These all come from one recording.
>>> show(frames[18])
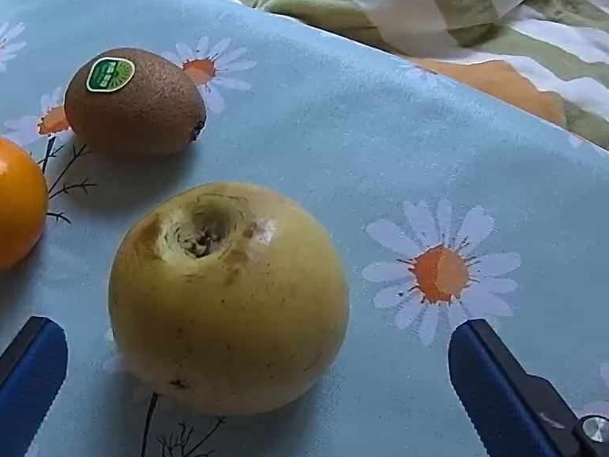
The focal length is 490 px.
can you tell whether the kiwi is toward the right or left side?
left
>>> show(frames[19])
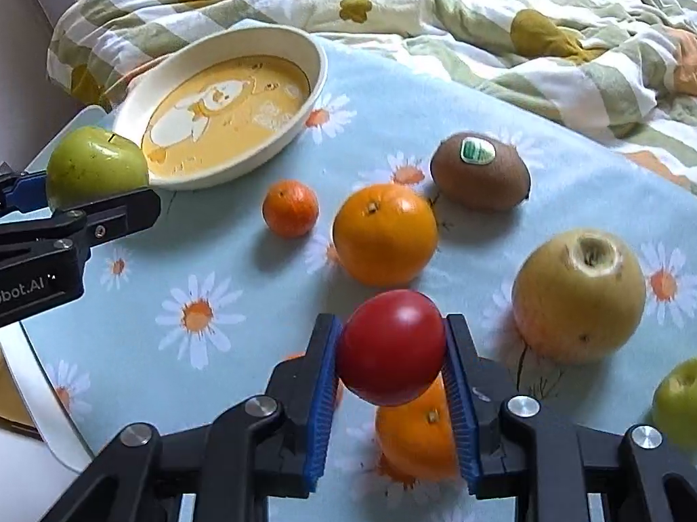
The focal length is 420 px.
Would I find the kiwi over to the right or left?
right
